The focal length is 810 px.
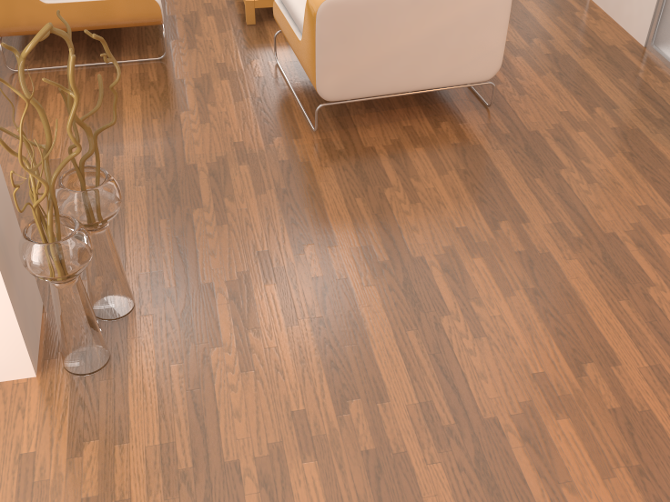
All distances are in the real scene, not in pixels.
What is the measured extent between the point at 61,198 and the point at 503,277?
1.57 metres

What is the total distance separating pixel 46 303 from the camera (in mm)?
2859

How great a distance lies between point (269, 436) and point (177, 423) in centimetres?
29

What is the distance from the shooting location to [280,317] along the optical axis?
2.82 m

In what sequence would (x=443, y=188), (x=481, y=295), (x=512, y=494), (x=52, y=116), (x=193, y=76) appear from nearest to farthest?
(x=512, y=494), (x=481, y=295), (x=443, y=188), (x=52, y=116), (x=193, y=76)

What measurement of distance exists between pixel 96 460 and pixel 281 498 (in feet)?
1.84

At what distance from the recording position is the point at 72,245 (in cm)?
228

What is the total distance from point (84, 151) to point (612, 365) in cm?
240

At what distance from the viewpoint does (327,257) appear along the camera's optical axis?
3.07 m

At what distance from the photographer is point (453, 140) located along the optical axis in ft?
12.3

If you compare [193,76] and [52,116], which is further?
[193,76]

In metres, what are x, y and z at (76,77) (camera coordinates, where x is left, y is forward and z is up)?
(1.31, 4.16, 0.88)

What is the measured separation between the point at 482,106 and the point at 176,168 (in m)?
1.53

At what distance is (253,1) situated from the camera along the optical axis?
181 inches

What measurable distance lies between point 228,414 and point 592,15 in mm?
3595

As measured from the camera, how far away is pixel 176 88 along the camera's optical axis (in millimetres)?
4087

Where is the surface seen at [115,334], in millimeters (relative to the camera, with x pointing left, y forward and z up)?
(744, 2744, -282)

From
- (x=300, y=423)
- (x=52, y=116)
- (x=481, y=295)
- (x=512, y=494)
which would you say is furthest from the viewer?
(x=52, y=116)

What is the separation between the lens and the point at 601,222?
10.7 ft

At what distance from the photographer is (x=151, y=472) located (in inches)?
91.2

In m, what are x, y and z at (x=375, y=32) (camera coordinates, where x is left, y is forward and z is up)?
(-0.18, 3.50, 0.94)

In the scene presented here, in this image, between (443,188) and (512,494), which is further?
(443,188)

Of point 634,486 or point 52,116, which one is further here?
point 52,116
